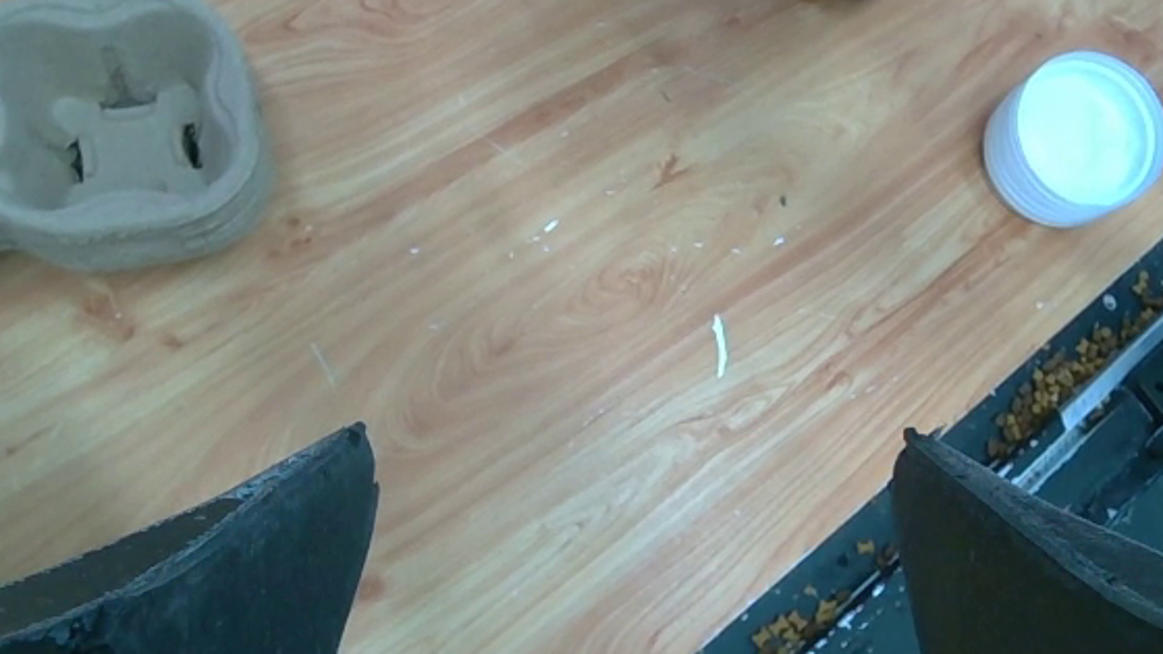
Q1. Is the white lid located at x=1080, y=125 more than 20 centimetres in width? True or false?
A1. False

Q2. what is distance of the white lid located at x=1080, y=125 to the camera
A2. About 51.6 centimetres.

